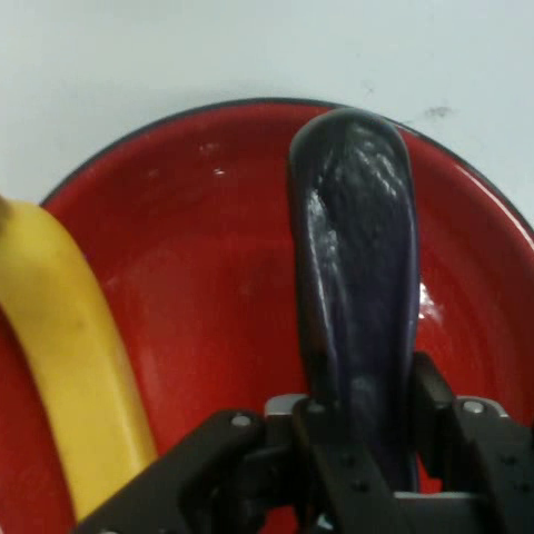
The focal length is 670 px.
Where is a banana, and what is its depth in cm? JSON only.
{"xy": [67, 345], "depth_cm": 25.3}
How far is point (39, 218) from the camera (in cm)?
24.7
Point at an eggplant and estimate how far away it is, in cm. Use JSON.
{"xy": [354, 278], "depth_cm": 16.9}
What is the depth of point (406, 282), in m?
0.171
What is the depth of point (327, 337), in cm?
16.8
